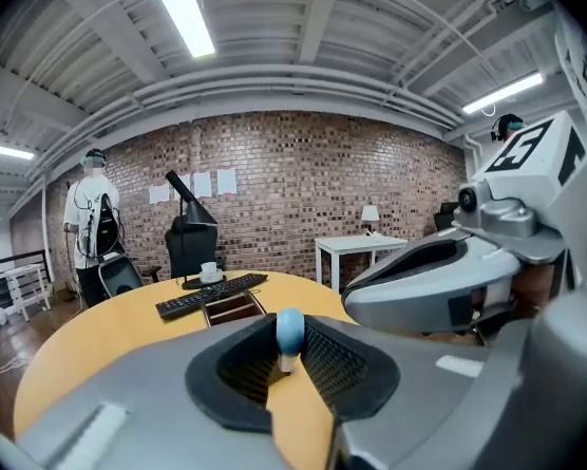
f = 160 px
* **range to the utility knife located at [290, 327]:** 0.1 m.
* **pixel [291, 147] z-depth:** 1.8 m.
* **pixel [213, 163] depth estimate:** 1.7 m.
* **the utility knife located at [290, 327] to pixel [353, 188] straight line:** 2.1 m.
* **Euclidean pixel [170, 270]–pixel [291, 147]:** 2.2 m.
